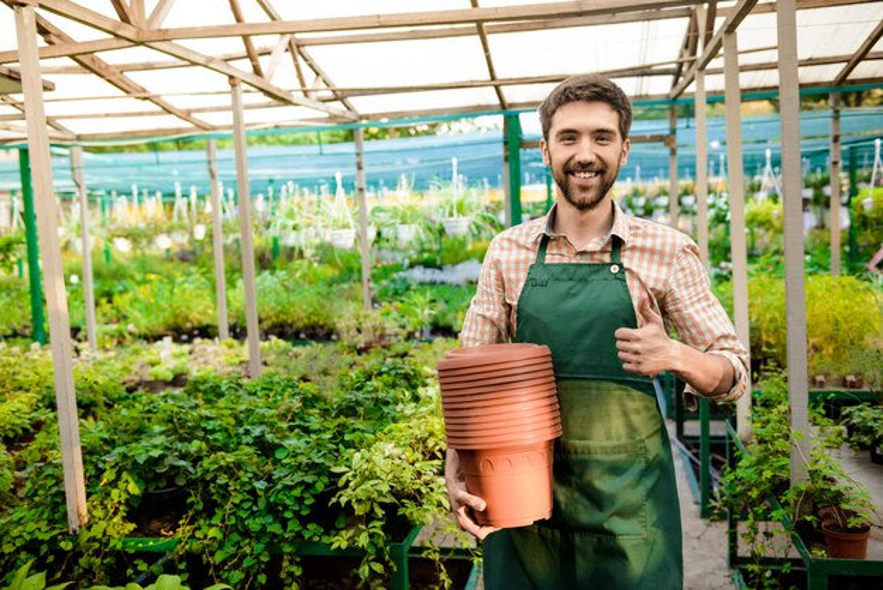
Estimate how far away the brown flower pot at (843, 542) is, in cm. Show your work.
Edges: (822, 533), (870, 533)
Actual size ≈ 16.8 cm
Apparent size = 870 - 822 = 48 px
Focal length ≈ 770 px
Distance = focal length × actual size / apparent size = 770 × 16.8 / 48 = 269.5 cm
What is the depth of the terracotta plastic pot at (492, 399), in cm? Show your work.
Edges: (441, 402), (557, 396)
Actual size ≈ 23.7 cm
Apparent size = √((557 - 441)² + (402 - 396)²) = 116 px
Distance = focal length × actual size / apparent size = 770 × 23.7 / 116 = 157.3 cm
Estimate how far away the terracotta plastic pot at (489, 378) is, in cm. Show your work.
Edges: (438, 380), (554, 379)
Actual size ≈ 23.8 cm
Apparent size = √((554 - 438)² + (380 - 379)²) = 116 px
Distance = focal length × actual size / apparent size = 770 × 23.8 / 116 = 158.0 cm
